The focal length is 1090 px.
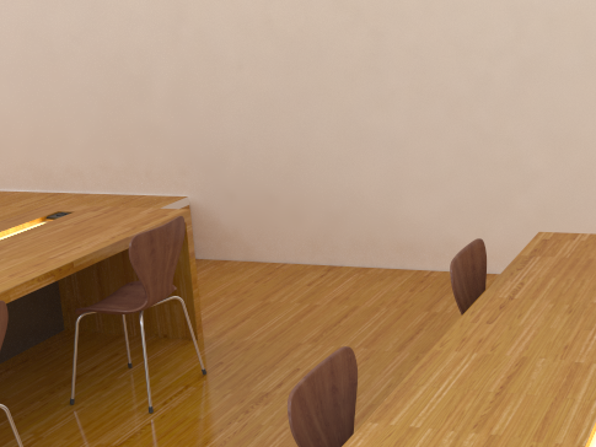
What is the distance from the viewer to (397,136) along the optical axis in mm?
5798

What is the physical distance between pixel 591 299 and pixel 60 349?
2.70 meters

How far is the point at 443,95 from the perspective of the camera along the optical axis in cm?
564

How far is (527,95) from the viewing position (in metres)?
5.44

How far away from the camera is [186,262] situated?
4.99m

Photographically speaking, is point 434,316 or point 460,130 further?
point 460,130

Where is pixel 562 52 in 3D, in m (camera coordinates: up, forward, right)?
(0.85, 5.32, 1.31)

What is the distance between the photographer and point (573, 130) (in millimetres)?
5388

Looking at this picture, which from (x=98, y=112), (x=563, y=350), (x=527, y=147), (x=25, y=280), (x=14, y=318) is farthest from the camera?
(x=98, y=112)

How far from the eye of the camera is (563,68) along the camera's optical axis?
5.34 meters

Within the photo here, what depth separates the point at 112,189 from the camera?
6.65 metres

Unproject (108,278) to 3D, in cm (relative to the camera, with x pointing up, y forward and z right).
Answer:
(-26, 519, -87)

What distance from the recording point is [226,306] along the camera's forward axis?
554 centimetres

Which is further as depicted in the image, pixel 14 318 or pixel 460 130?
pixel 460 130

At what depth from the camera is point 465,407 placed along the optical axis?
8.39ft

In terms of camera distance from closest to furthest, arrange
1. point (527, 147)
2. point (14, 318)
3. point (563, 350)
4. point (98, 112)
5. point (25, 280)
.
point (563, 350)
point (25, 280)
point (14, 318)
point (527, 147)
point (98, 112)

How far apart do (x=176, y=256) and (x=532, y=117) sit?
6.80 ft

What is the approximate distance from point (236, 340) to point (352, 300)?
28.8 inches

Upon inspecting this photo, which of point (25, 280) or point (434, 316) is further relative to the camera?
point (434, 316)

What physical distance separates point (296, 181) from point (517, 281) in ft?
8.98

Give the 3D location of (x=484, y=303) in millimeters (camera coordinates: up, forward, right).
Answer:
(-248, 3313, 574)

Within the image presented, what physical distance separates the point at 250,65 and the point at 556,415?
393 cm

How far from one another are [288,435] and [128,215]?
145 cm
